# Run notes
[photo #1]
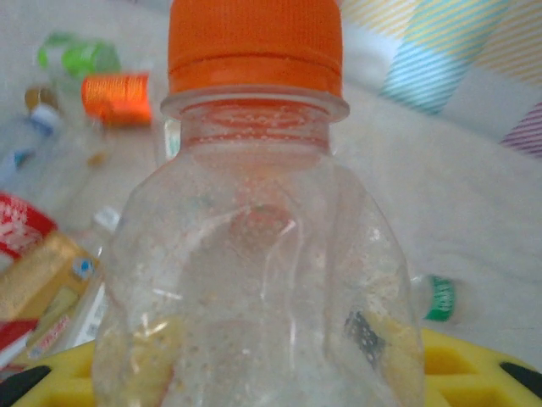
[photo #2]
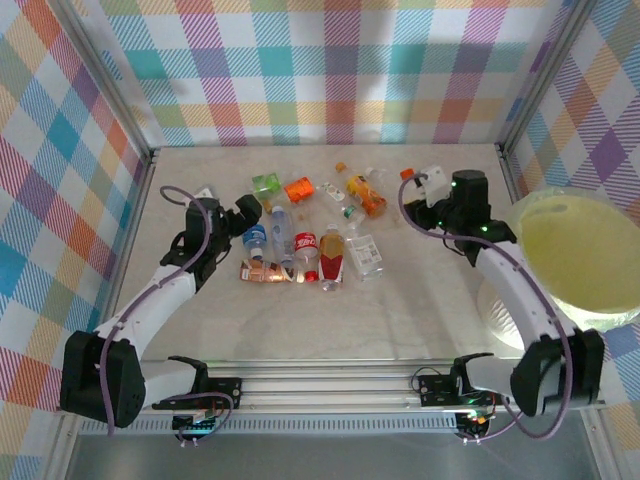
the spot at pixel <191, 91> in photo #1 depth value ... 0.08 metres
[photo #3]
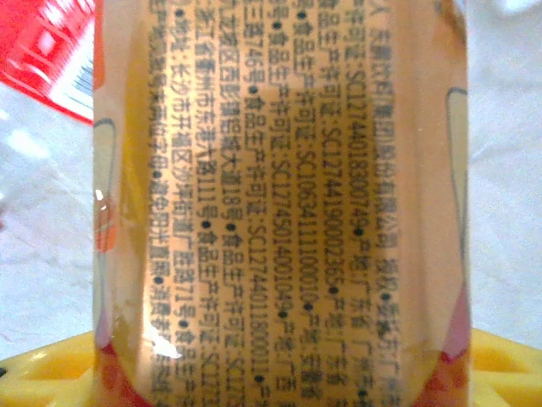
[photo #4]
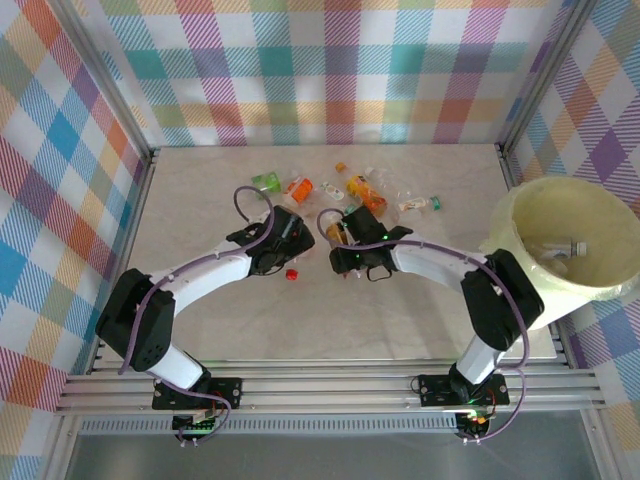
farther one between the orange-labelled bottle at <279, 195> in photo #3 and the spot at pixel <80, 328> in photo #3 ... the spot at pixel <80, 328> in photo #3
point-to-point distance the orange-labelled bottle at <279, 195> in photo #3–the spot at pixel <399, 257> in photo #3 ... 0.02 metres
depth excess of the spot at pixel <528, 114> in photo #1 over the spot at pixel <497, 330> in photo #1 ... 0.09 metres
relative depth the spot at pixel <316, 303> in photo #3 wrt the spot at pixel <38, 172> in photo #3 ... -0.12 metres
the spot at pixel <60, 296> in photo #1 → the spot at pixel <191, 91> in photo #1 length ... 0.25 metres
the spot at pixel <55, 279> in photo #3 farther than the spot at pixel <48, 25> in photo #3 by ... 0.06 metres
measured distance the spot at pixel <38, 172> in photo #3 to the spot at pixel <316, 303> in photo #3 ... 0.18 metres
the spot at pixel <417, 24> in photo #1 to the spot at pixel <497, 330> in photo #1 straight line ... 0.35 metres
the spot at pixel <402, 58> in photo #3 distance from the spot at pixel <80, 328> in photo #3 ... 0.18 metres
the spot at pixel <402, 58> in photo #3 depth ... 0.05 metres
